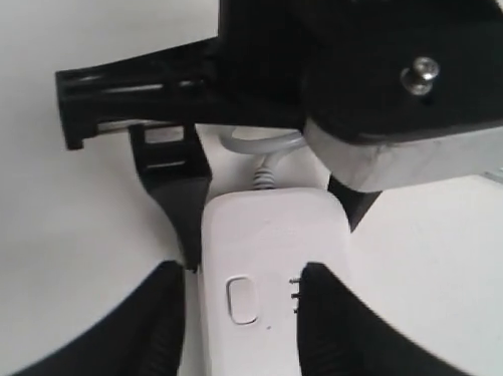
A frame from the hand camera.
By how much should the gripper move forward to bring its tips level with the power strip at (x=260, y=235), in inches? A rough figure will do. 4
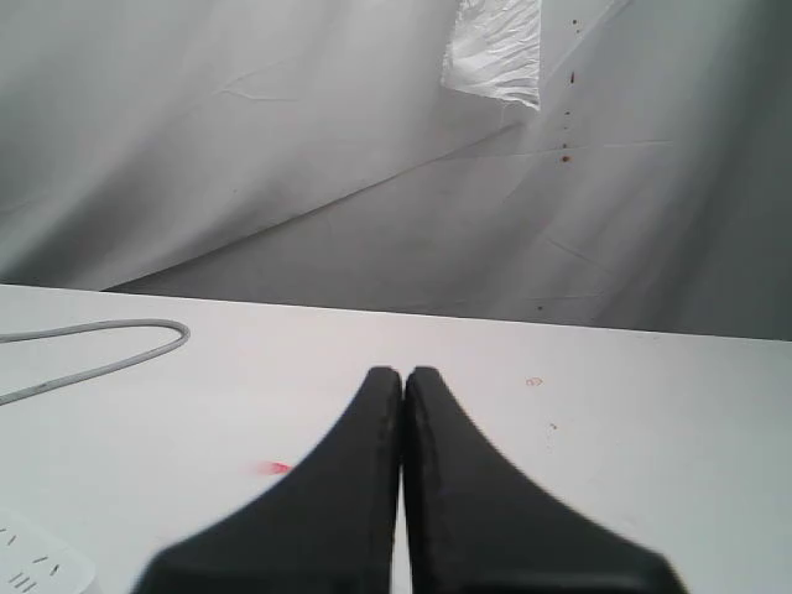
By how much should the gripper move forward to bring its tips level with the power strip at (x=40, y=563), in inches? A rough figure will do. 6
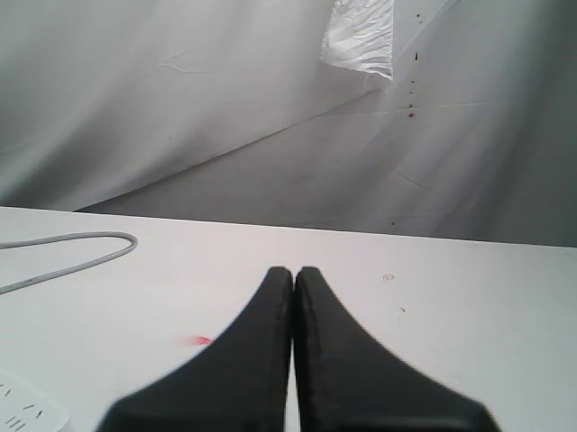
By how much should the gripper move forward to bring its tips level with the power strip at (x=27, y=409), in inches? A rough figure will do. 6
